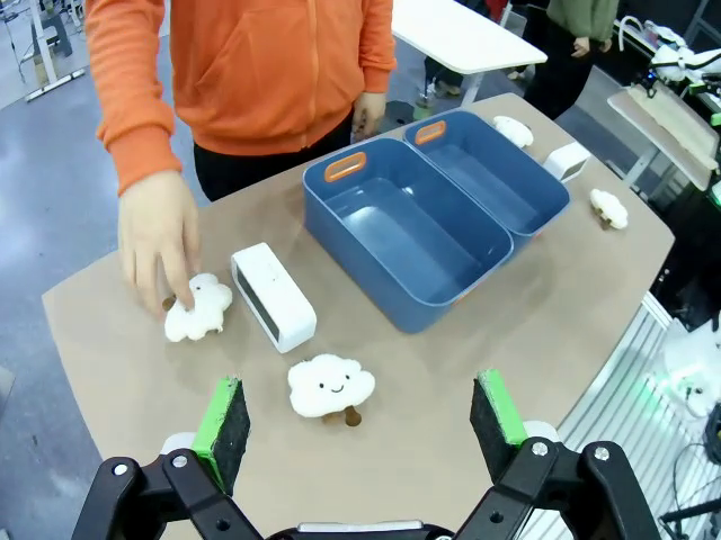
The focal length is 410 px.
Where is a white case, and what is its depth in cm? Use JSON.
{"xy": [282, 308], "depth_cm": 46.6}
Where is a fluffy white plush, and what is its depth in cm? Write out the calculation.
Location: (329, 383)
Edges: (290, 394), (369, 372)
Apparent span = sqrt((369 - 290)^2 + (394 - 372)^2) = 82 px
Actual span: about 9.6 cm
Depth = focal length * actual span / apparent span = 410 * 9.6 / 82 = 48.0 cm
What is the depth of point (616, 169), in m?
2.525
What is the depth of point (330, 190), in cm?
64.0
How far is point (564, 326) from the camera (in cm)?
60.6
